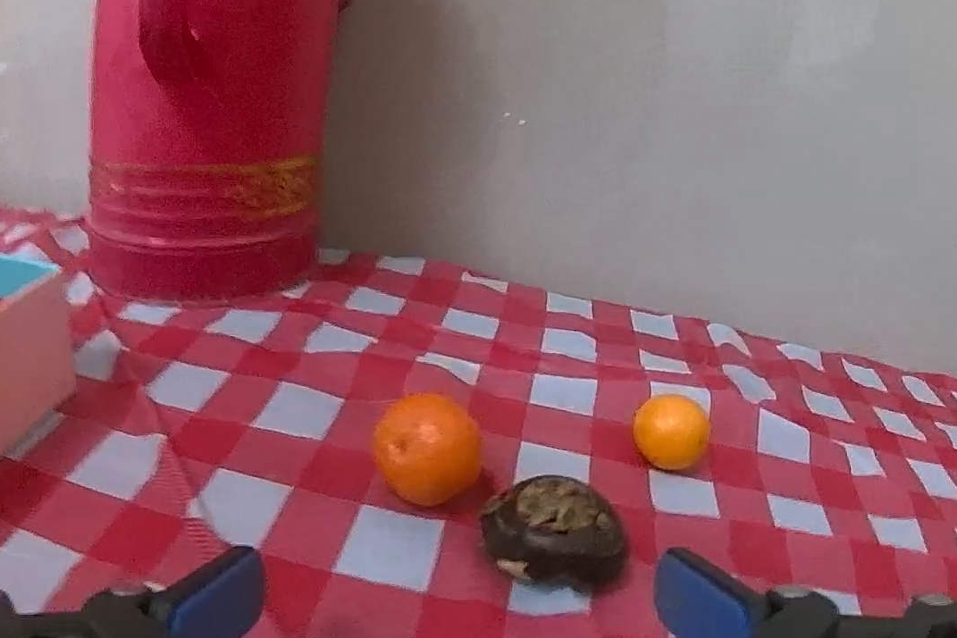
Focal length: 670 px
Operator: 50 mm of clearance, enough for the larger orange near x=428, y=438? (Y/N)
Robot: Y
Operator: To pick up the smaller orange near x=671, y=425, how wide is it across?
Robot: 32 mm
Operator: The larger orange near x=428, y=438 and the smaller orange near x=671, y=425: which is further from the camera?
Robot: the smaller orange
